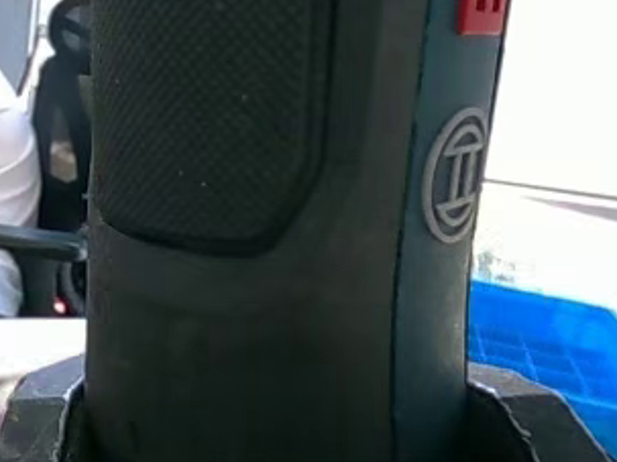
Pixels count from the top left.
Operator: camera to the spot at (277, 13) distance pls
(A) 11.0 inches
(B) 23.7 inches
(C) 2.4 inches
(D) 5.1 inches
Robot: (C)
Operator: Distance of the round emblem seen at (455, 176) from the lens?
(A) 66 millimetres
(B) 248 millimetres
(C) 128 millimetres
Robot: (A)
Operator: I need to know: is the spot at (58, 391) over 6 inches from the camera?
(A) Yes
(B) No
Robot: (B)
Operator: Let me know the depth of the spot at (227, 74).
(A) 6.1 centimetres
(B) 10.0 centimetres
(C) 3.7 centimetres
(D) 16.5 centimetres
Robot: (A)
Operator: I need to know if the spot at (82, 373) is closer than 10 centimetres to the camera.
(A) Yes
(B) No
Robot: (A)
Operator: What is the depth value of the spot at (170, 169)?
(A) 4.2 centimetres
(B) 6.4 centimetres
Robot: (B)
